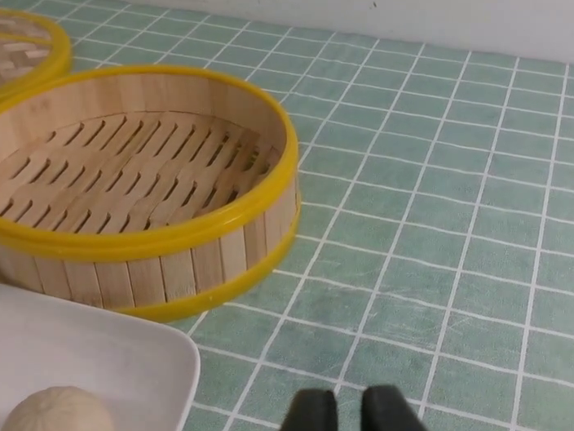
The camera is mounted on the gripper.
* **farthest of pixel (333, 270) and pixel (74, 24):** Pixel (74, 24).
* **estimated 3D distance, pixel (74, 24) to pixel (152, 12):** 0.090 m.
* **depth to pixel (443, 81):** 0.735 m.
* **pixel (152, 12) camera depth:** 0.894 m.
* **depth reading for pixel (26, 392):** 0.412 m.
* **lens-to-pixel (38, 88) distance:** 0.583 m.
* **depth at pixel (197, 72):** 0.603 m.
